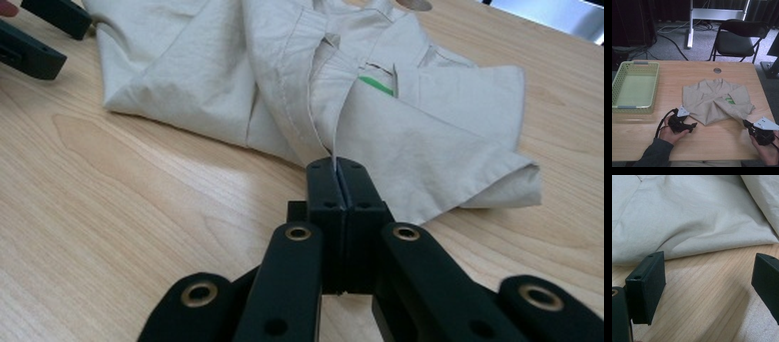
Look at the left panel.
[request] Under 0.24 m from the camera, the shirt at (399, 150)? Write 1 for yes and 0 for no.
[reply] 1
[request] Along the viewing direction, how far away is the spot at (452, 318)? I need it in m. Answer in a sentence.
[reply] The spot at (452, 318) sits about 0.05 m away.
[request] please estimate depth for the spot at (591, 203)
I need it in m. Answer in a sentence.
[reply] It's about 0.22 m away.
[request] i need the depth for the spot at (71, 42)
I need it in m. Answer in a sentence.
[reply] It's about 0.25 m away.
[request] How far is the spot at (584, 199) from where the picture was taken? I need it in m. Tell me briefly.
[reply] Depth: 0.22 m.
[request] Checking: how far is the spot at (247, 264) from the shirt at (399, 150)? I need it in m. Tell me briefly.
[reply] About 0.10 m, straight-line.
